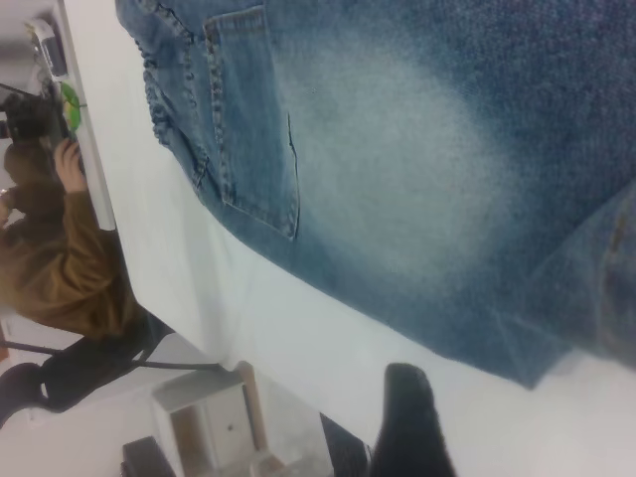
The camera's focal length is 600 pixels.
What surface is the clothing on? It is lying on a smooth white tabletop.
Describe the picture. A faded blue denim garment lies on a white table beneath dark gripper fingers, with a person in a brown top and cap in the background.
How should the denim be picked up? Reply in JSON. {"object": "denim garment", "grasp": "pinch a loose edge or fold", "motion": "lift slowly", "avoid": "pressing hard into the table"}
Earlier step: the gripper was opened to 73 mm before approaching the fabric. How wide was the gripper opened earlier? 73 mm
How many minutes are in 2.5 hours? 150 minutes
Which is nearest the camera out of the pale box at pixel (203, 417) and the point at pixel (88, 364)? Answer in a sentence. For the pale box at pixel (203, 417) versus the point at pixel (88, 364), closer to the camera is the point at pixel (88, 364).
Please report the distance between the lens and the brown sleeve at pixel (59, 259). [feet] Answer in a sentence. The distance between the lens and the brown sleeve at pixel (59, 259) is 5.3 ft.
